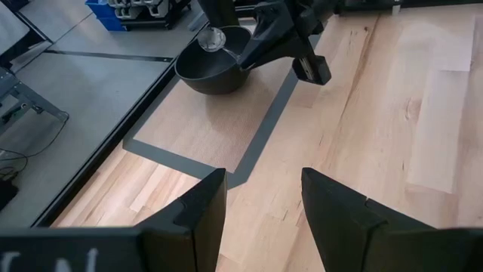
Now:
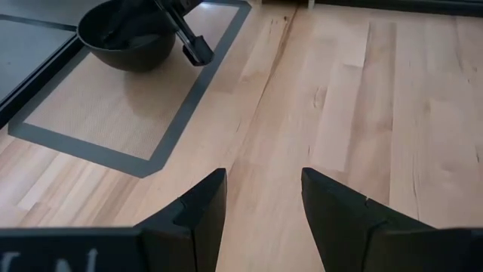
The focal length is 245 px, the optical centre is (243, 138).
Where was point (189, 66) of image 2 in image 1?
[266, 85]
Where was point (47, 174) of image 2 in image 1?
[150, 182]
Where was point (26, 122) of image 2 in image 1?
[134, 138]
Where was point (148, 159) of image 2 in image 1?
[232, 171]
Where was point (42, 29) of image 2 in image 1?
[140, 63]
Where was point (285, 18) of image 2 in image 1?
[366, 28]
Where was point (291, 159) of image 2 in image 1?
[382, 175]
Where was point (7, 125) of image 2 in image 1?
[122, 141]
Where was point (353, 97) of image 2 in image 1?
[458, 106]
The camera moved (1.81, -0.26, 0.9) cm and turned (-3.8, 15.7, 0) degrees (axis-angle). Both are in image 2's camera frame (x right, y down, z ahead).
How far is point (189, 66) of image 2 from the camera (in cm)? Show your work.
In image 1: (266, 85)
Lens distortion: small
Corrected for the turn = (266, 85) rotated by (3.8, -15.7, 0) degrees = (198, 67)
Disparity in x = 198 - 189 = 9 px, too small to triangulate
Depth: about 42.4 cm
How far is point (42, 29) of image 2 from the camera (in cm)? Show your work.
In image 1: (140, 63)
Lens distortion: small
Corrected for the turn = (140, 63) rotated by (3.8, -15.7, 0) degrees = (44, 29)
Disparity in x = 44 - 42 = 2 px, too small to triangulate
Depth: about 213.7 cm
